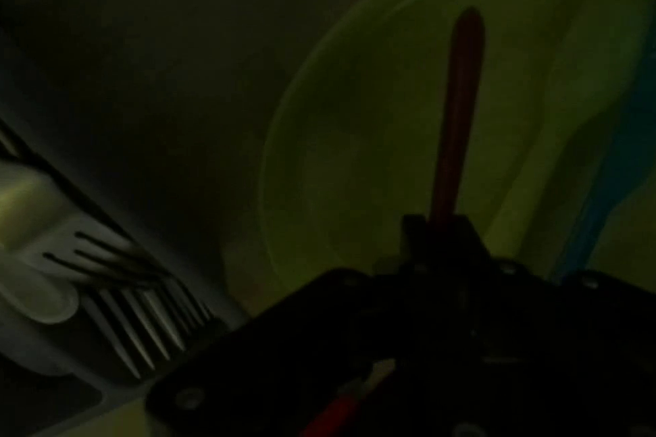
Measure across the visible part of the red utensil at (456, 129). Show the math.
Real span ≈ 6.6 cm
Edges: (445, 227), (472, 7)
Span in the image = √((472 − 445)² + (227 − 7)²) = 222 px
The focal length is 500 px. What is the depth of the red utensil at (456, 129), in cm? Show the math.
Distance = focal length × real span / span in the image = 500 × 6.6 / 222 = 14.9 cm
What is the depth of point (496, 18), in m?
0.159
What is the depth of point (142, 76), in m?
0.159
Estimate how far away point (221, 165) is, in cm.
18.1
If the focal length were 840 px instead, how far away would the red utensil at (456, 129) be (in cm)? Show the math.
Distance = focal length × real span / span in the image = 840 × 6.6 / 222 = 25.0 cm
